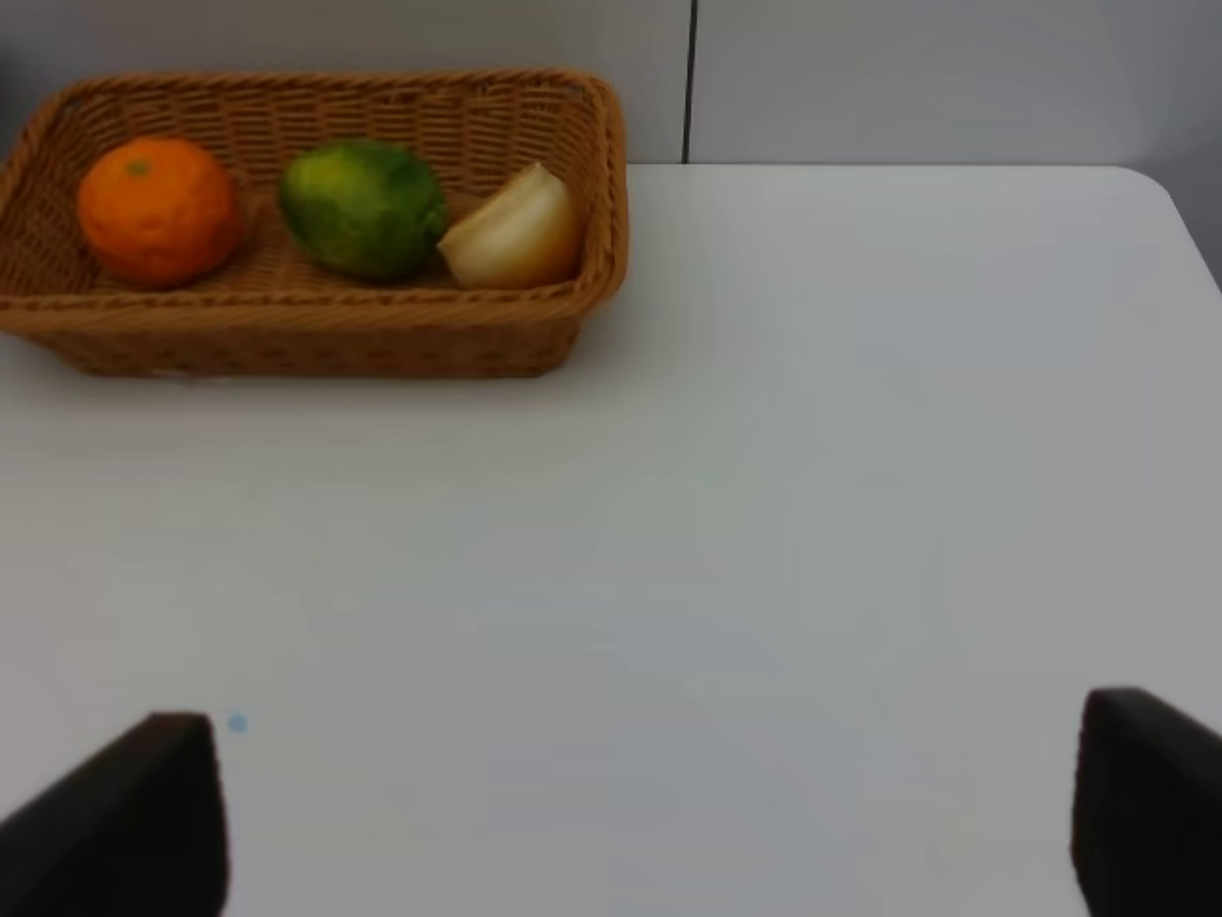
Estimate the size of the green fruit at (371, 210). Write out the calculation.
Actual size ≈ 7.5 cm
Edge pixels: (289, 169), (436, 243)
Size in pixels = √((436 - 289)² + (243 - 169)²) = 165 px
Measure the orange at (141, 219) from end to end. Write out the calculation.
Actual size ≈ 7.1 cm
Edge pixels: (88, 243), (229, 180)
Size in pixels = √((229 - 88)² + (243 - 180)²) = 154 px
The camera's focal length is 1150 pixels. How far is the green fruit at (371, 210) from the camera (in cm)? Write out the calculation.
Distance from the camera = focal length · actual size / size in pixels = 1150 · 7.5 / 165 = 52.3 cm
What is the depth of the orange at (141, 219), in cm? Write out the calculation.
Distance from the camera = focal length · actual size / size in pixels = 1150 · 7.1 / 154 = 53.0 cm
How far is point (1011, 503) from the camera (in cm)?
49.3
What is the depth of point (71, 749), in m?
0.413
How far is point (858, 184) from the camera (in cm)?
67.1
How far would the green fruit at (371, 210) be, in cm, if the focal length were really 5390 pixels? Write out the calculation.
Distance from the camera = focal length · actual size / size in pixels = 5390 · 7.5 / 165 = 245.0 cm
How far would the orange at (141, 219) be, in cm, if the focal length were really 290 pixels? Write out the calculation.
Distance from the camera = focal length · actual size / size in pixels = 290 · 7.1 / 154 = 13.4 cm
